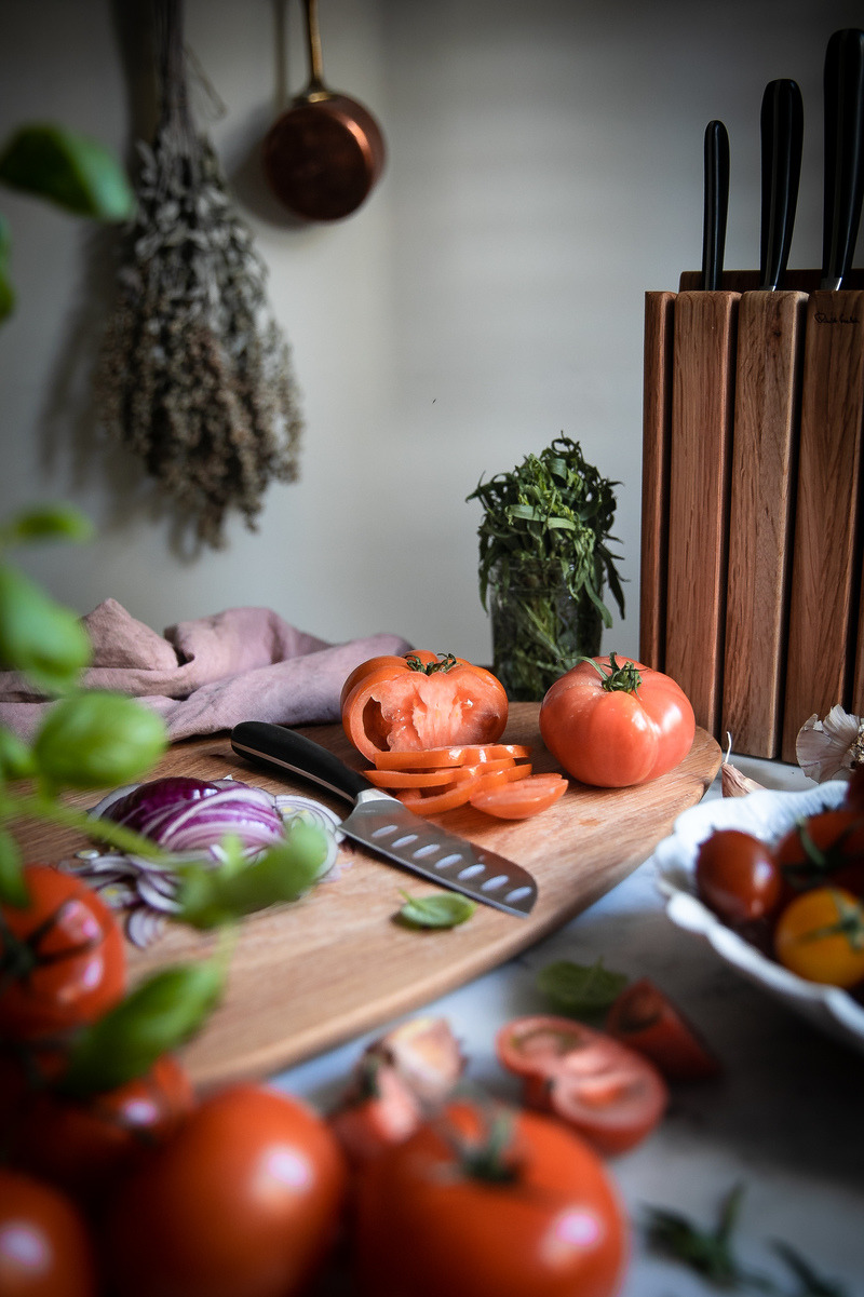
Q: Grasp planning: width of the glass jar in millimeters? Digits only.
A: 83
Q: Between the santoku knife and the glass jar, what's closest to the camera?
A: santoku knife
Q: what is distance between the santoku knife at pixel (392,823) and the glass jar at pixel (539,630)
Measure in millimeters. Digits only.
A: 260
